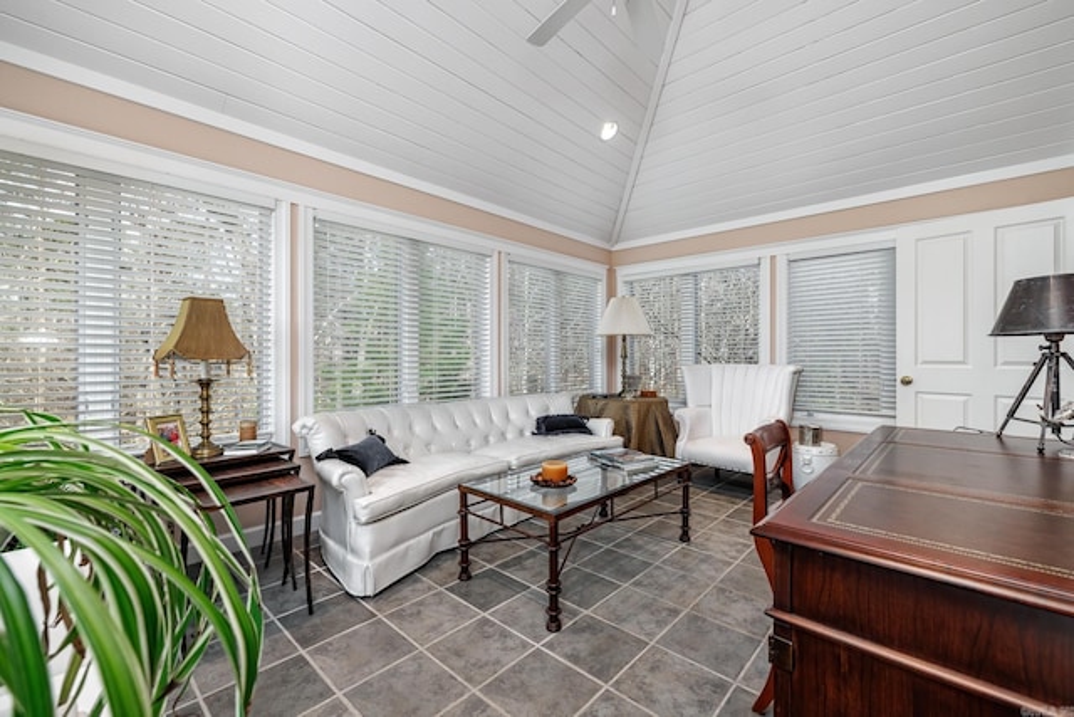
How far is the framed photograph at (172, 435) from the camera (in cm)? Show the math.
Edge pixels: (167, 414), (167, 462)
Physical size ≈ 23.3 cm
Size in the image = 462 − 414 = 48 px
Focal length ≈ 460 px
Distance = focal length × physical size / size in the image = 460 × 23.3 / 48 = 223.3 cm
